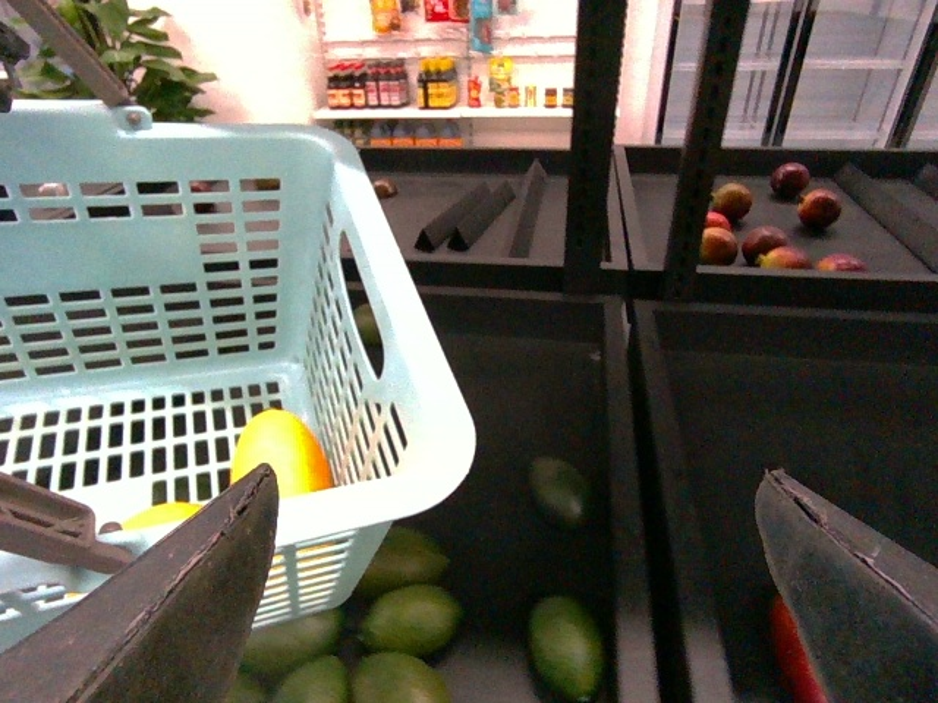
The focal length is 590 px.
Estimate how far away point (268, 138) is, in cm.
37.0
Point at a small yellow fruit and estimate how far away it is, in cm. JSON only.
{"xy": [279, 440], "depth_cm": 34.9}
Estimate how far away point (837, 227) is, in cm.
114.1
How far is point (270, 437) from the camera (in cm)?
35.0
